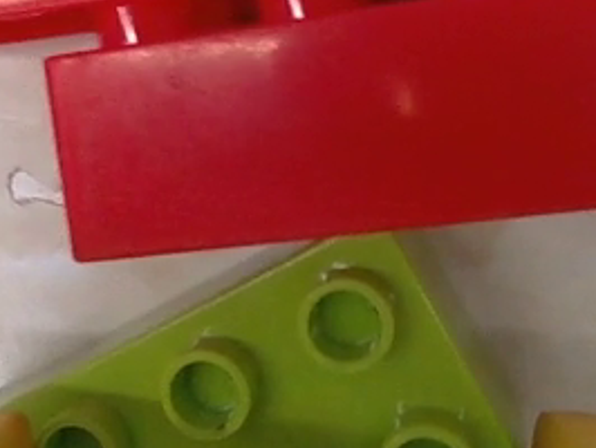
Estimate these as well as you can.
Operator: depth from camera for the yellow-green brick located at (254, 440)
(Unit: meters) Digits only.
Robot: 0.10
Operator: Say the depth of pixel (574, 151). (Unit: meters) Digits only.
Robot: 0.07
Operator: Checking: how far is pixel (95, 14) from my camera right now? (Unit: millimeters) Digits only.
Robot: 80
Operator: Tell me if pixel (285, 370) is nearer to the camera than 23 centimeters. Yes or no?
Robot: yes
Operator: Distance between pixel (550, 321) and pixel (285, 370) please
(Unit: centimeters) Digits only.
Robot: 3
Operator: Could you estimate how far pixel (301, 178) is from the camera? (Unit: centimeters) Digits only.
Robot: 8
